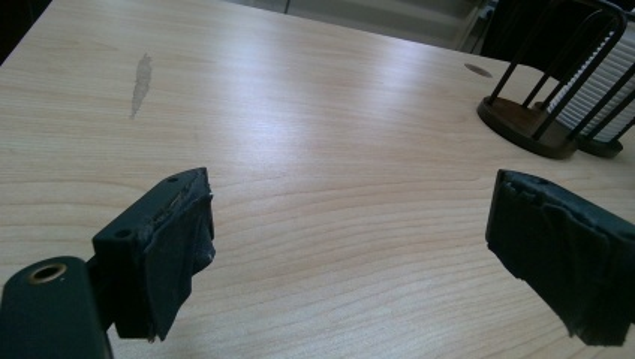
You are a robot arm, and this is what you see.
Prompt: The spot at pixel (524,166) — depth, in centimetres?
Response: Close to 29cm.

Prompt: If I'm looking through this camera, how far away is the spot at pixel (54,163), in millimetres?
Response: The spot at pixel (54,163) sits about 150mm away.

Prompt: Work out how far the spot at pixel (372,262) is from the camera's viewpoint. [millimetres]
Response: 159mm, roughly.

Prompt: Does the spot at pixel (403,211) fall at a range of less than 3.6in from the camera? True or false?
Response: False

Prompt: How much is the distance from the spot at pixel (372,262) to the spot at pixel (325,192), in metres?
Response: The distance is about 0.05m.

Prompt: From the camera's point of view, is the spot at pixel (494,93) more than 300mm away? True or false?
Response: True

